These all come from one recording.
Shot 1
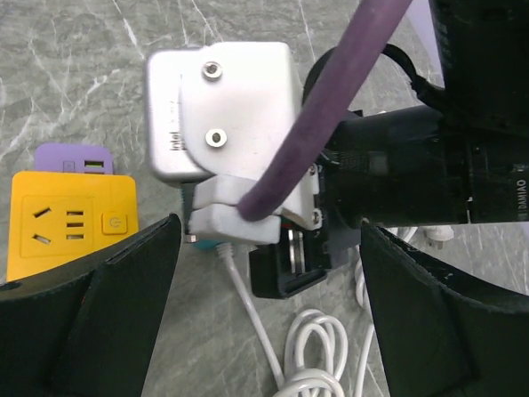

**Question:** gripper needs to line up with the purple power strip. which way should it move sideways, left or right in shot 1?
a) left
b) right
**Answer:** a

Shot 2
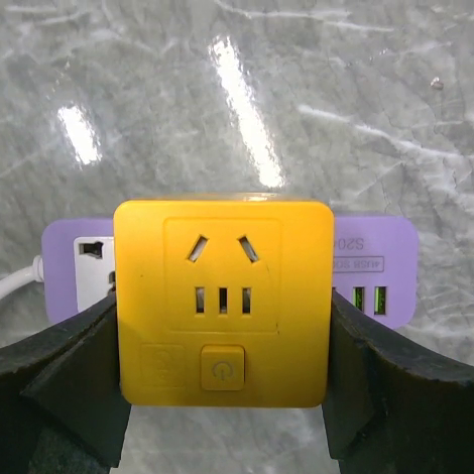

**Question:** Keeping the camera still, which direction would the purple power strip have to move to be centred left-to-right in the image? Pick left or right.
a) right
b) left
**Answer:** b

